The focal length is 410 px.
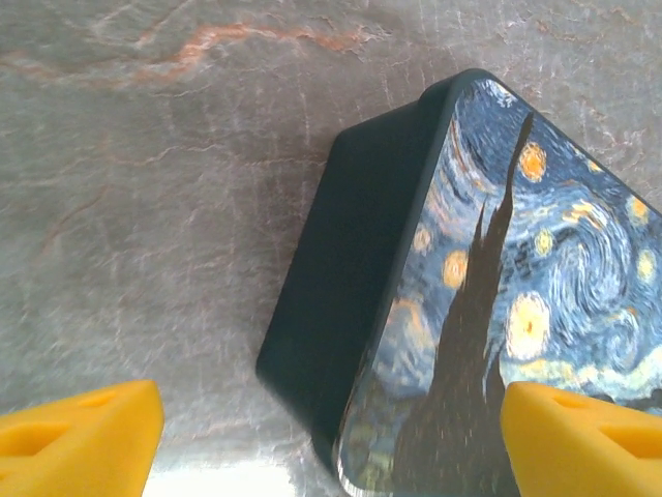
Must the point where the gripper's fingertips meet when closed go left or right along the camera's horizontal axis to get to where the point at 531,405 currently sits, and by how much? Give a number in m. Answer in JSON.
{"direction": "right", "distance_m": 0.040}

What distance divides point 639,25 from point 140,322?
15.05 inches

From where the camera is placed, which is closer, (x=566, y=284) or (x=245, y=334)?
(x=566, y=284)

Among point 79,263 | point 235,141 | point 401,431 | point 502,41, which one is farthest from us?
point 502,41

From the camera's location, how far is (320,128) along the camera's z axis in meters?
0.179

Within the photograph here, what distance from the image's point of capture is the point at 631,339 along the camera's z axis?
6.60 inches

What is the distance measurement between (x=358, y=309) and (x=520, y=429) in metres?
0.049

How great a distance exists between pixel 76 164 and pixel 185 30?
64 millimetres

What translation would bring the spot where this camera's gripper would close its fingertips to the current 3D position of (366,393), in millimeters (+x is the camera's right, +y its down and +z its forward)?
(10, 3, 13)

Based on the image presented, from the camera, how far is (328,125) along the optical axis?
7.13 inches

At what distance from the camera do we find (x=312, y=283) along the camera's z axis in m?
0.149

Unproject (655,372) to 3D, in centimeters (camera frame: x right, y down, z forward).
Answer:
(14.6, 5.4, 17.8)

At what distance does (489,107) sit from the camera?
0.122m

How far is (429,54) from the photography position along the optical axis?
0.206 meters

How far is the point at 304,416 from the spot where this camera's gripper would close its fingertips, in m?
0.036

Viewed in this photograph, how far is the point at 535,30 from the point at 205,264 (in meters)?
0.237

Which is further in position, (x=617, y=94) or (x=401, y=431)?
(x=617, y=94)

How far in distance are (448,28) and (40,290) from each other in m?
0.218

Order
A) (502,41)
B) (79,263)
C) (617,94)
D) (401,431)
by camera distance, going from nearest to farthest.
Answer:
(401,431) → (79,263) → (502,41) → (617,94)

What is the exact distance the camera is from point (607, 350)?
0.160 meters

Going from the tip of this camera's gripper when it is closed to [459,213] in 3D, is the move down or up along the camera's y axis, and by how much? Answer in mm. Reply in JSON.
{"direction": "up", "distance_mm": 45}

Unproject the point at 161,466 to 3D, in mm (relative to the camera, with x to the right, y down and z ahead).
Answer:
(-63, 83, 155)

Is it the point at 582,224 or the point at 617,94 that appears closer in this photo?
the point at 582,224

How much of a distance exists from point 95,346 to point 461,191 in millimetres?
134

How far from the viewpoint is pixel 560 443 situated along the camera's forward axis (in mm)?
72

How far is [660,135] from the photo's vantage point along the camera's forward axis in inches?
12.49

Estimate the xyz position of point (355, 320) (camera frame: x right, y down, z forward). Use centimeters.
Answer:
(0.8, 2.0, 11.6)
